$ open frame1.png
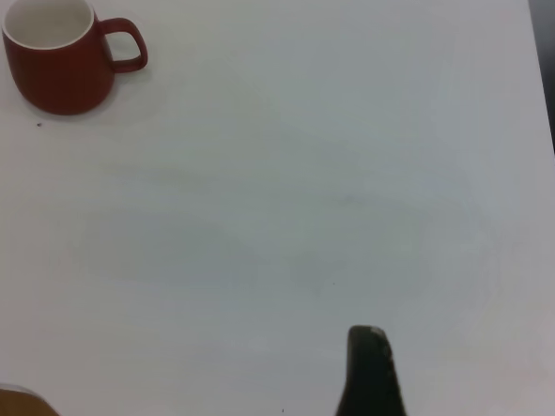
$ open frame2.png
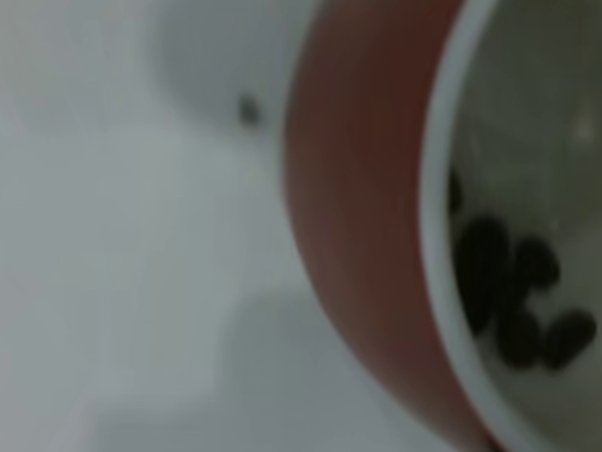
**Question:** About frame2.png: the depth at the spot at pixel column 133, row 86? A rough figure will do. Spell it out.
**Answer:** one hundred ninety-two millimetres

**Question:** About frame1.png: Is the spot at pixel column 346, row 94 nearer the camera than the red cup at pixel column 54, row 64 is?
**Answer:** no

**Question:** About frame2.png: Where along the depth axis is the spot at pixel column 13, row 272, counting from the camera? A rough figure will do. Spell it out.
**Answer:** one hundred ninety-four millimetres

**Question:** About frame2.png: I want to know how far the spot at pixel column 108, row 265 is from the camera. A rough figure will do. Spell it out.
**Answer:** one hundred ninety-five millimetres

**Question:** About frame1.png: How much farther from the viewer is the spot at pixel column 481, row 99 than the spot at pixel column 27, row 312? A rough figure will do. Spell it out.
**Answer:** one hundred fifty-four millimetres

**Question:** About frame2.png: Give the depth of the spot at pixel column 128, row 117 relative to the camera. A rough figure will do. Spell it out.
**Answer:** one hundred ninety-two millimetres

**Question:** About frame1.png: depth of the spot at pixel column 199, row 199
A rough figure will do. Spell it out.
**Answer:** five hundred thirty-two millimetres

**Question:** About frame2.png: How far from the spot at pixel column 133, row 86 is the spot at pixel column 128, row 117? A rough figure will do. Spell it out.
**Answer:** five millimetres

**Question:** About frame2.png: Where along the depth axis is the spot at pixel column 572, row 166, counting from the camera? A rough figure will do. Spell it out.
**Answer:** one hundred ninety-one millimetres

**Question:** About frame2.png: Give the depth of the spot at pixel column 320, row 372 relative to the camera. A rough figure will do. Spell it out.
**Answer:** two hundred one millimetres

